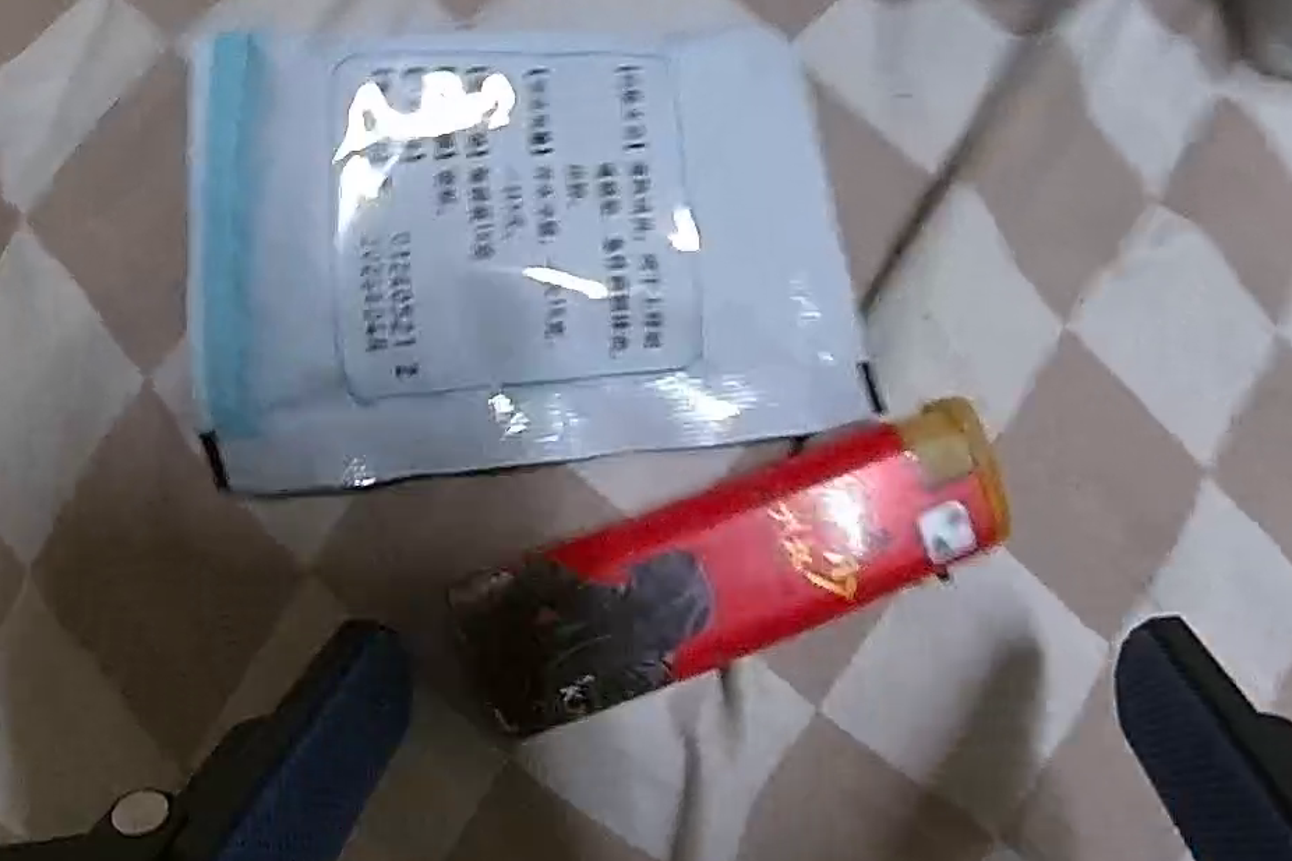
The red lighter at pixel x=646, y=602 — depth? Depth: 10.9 cm.
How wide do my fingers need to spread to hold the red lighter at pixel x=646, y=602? 2.3 cm wide.
